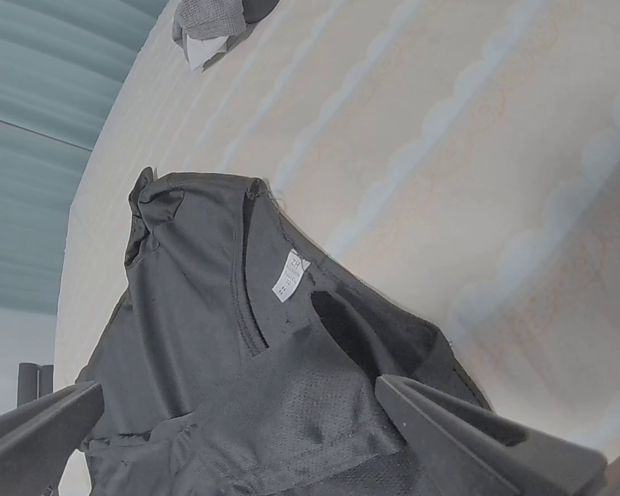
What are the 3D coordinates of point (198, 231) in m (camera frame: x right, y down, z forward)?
(-0.107, -0.016, 0.266)

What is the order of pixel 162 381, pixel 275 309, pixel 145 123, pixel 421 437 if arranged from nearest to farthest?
pixel 421 437 → pixel 275 309 → pixel 162 381 → pixel 145 123

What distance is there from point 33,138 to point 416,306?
183.8 centimetres

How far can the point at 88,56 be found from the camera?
0.954 metres

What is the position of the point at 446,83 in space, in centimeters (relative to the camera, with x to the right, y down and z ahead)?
(8.2, -9.0, 15.1)

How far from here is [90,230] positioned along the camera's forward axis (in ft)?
2.134

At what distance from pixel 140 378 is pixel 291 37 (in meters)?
0.412

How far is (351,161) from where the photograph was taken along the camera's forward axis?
18.4cm

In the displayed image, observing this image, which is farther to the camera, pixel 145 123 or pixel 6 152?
pixel 6 152

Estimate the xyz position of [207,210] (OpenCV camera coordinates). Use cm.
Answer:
(-9.7, -3.6, 26.3)

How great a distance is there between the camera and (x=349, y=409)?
129mm

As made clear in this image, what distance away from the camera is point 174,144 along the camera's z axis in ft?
1.214

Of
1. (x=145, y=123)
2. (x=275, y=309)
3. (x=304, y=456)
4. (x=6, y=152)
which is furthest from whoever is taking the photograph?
(x=6, y=152)

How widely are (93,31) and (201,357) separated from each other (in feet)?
5.136

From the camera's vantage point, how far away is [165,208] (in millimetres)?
311

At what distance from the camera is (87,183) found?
93.0 cm

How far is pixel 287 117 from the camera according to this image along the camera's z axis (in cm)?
23.0

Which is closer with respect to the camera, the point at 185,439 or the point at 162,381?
the point at 185,439

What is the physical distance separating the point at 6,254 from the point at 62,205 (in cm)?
65.2

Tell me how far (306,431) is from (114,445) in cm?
36.2

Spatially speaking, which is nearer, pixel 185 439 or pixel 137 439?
pixel 185 439

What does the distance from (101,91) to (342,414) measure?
167.3 centimetres

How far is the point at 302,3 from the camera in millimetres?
251
